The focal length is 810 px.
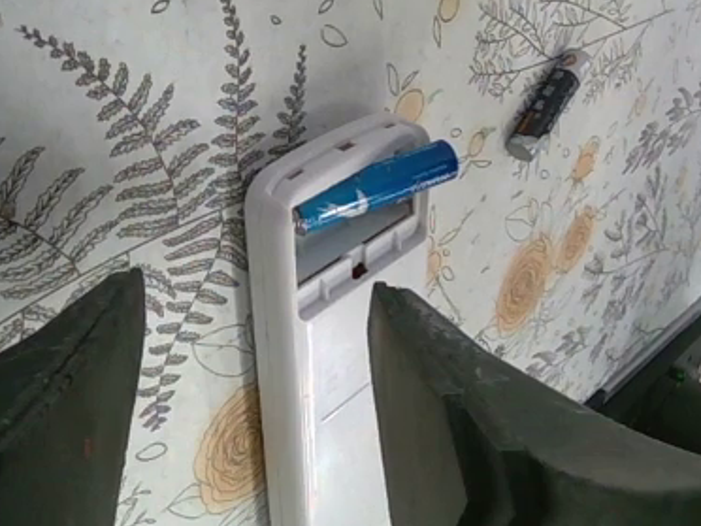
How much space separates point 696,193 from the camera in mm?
469

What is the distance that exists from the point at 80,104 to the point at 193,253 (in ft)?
0.154

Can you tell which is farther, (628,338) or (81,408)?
(628,338)

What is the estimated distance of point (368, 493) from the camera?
0.797ft

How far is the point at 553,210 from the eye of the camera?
0.320m

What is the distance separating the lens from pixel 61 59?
0.435ft

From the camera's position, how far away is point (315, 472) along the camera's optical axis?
216 millimetres

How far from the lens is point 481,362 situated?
106 millimetres

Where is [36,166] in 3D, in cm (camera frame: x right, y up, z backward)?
(-5.5, 1.7, -13.7)

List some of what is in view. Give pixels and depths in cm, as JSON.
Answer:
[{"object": "remote control", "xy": [319, 413], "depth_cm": 20.6}]

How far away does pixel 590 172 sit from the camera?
0.336 meters

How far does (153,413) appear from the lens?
7.29 inches

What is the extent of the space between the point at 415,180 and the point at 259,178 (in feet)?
0.128

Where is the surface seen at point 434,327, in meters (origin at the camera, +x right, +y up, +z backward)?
(0.012, -0.009, -0.119)

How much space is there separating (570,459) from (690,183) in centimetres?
41.6

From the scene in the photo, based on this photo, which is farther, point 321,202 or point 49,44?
point 321,202

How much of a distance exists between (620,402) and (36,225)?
410 mm
